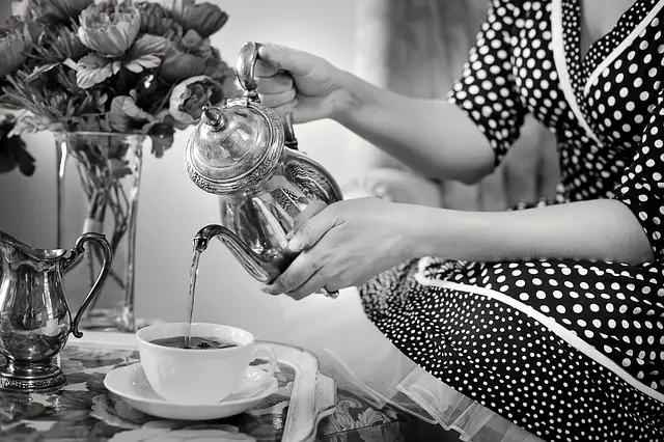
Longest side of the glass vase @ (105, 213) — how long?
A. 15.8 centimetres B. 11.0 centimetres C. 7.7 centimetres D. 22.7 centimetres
D.
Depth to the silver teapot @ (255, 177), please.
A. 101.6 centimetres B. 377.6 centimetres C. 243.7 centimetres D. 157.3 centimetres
A.
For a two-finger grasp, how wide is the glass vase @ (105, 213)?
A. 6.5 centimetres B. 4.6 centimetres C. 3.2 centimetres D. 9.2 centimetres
D.
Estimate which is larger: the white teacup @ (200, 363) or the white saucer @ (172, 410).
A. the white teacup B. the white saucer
B.
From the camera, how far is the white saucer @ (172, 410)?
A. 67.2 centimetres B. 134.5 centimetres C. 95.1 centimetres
C.
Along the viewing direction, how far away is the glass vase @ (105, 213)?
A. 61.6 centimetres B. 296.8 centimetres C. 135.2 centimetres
C.
